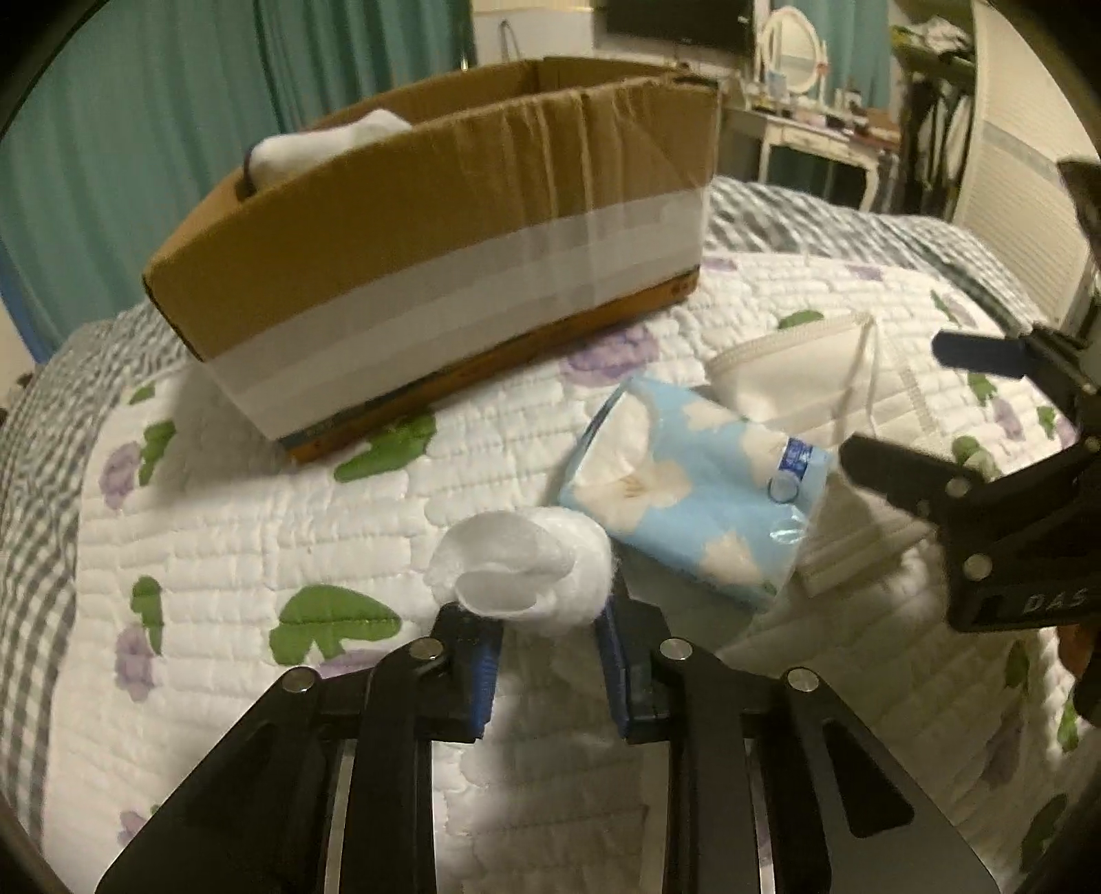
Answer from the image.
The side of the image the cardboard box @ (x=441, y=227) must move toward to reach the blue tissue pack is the right.
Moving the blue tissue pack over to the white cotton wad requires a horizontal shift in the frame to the left.
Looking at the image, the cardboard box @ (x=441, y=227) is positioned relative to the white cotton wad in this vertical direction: up.
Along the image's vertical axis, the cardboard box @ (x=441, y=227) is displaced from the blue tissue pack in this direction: up.
